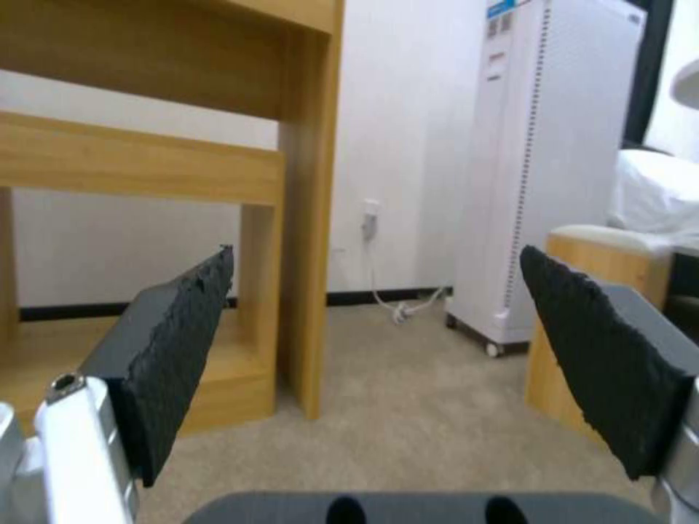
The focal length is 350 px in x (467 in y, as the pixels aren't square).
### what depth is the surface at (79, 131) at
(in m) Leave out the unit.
0.60

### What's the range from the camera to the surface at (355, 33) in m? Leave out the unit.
1.45

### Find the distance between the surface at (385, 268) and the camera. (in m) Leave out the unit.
1.71

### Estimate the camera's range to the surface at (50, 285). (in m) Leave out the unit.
1.11

